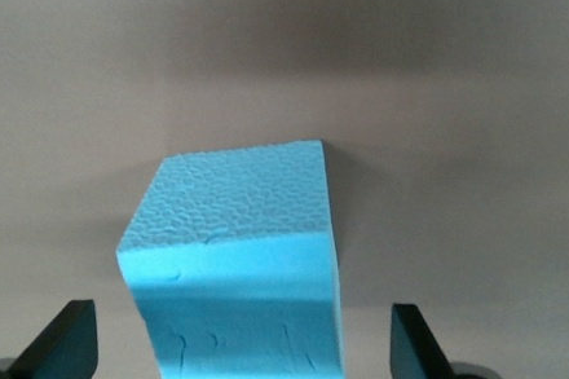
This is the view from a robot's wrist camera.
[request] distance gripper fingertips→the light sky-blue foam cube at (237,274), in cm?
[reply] around 3 centimetres
